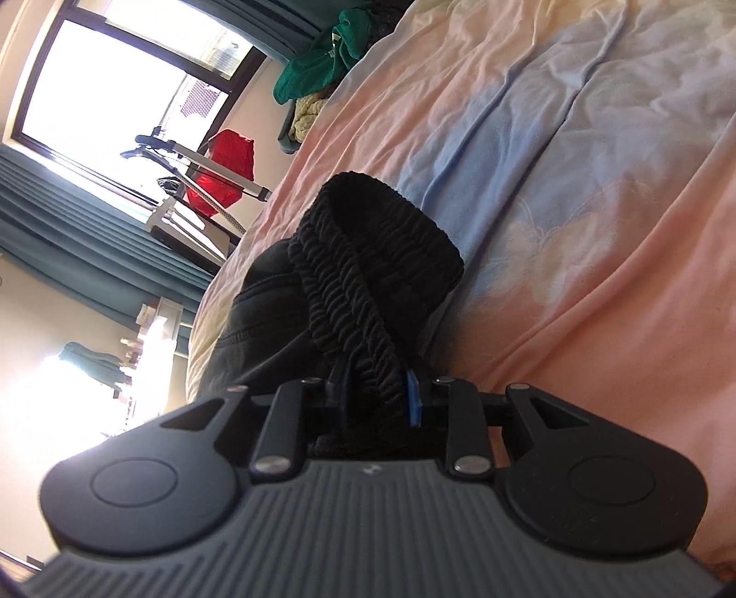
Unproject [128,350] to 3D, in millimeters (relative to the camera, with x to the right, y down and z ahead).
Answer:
(-1507, 395, 1677)

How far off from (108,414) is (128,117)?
5.515 feet

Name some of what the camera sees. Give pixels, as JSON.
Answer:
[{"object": "elastic waistband", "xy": [364, 295]}]

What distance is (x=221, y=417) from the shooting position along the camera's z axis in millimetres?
72

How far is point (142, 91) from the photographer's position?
1403mm

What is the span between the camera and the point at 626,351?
5.21 inches

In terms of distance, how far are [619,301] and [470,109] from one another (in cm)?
26.9

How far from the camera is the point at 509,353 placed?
18.4cm

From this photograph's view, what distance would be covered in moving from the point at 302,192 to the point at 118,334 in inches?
79.49

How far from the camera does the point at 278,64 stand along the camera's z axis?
147.2cm

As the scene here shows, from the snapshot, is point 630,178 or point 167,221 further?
point 167,221

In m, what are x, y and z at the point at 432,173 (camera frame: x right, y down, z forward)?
(0.057, -0.113, 0.330)

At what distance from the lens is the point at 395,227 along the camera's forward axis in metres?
0.169

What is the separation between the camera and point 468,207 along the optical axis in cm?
26.3

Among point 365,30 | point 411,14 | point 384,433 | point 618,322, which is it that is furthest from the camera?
point 365,30

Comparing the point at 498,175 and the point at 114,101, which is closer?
the point at 498,175

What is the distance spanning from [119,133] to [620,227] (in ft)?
7.639

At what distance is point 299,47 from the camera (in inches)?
53.11
